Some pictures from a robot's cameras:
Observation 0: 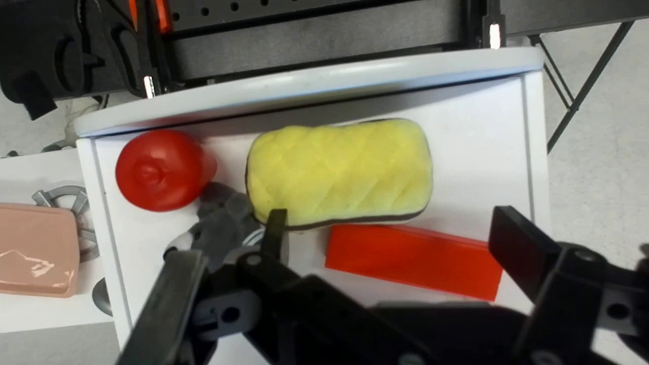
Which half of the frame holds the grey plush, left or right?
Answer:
left
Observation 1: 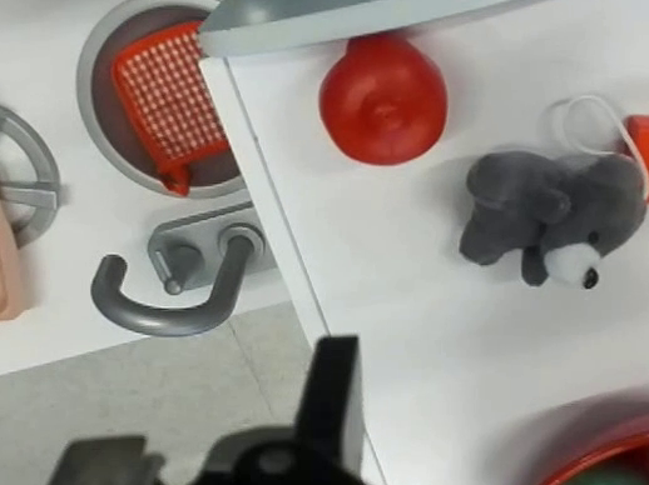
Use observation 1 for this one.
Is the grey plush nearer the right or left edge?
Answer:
right
